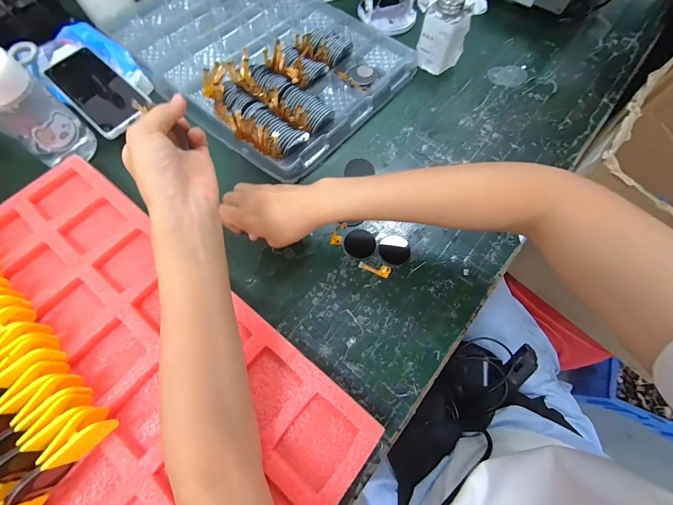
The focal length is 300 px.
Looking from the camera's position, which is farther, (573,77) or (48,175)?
(573,77)

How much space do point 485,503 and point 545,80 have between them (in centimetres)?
58.0

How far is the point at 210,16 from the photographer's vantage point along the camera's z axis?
0.526m

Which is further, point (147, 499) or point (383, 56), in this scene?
point (383, 56)

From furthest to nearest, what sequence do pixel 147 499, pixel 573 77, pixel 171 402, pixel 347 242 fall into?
pixel 573 77 > pixel 347 242 > pixel 147 499 > pixel 171 402

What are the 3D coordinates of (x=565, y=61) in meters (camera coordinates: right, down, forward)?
(0.388, -0.322, 0.504)

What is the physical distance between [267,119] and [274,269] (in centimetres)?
19.1

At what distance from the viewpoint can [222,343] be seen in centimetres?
23.8

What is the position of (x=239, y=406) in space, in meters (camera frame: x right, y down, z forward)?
(-0.079, 0.125, 0.242)

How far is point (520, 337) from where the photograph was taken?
0.521 m

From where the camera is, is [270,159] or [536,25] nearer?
[270,159]

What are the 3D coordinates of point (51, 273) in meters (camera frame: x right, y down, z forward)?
(-0.320, 0.023, 0.335)

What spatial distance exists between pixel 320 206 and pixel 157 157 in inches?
5.48

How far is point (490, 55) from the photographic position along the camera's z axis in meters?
0.507

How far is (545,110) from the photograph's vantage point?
1.511 feet

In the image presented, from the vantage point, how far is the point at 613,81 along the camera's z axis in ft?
1.583

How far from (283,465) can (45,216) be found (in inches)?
15.46

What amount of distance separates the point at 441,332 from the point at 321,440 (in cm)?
16.7

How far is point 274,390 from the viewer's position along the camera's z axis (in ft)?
0.983

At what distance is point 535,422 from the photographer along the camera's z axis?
1.348ft

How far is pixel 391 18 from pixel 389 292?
511 mm

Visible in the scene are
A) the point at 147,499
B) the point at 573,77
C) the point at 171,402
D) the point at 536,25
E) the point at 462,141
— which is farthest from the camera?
the point at 536,25

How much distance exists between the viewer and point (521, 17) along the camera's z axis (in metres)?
0.553
